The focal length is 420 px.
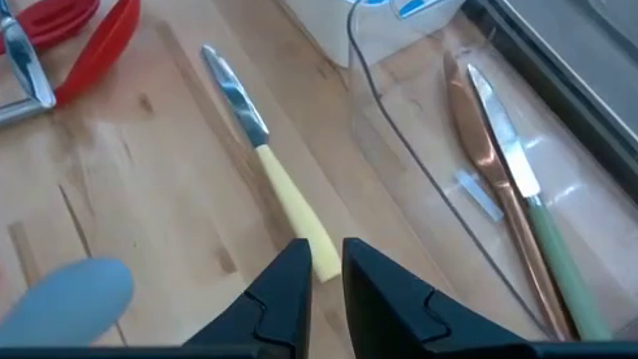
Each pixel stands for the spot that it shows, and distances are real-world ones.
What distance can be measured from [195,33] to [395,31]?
167 mm

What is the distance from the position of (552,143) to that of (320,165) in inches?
7.02

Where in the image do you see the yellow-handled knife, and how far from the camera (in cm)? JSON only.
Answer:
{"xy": [270, 172], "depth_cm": 30.8}

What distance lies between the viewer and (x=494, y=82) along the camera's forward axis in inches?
13.82

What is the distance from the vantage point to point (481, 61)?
1.174 feet

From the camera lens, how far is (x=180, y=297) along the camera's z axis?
0.909ft

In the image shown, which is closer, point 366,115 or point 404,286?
point 404,286

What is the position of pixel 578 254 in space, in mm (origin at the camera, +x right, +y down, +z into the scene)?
(180, 52, 302)

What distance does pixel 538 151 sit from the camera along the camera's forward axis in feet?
1.08

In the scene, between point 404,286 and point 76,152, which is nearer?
point 404,286

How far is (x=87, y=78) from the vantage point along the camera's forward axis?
0.31 metres

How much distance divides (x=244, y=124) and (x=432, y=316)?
0.28 m

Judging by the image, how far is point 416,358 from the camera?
0.206 feet

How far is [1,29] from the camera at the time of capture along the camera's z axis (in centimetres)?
32.7

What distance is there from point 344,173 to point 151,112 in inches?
6.25

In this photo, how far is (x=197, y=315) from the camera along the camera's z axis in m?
0.27

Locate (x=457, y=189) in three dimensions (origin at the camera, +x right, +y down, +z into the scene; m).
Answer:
(0.101, 0.007, 0.316)
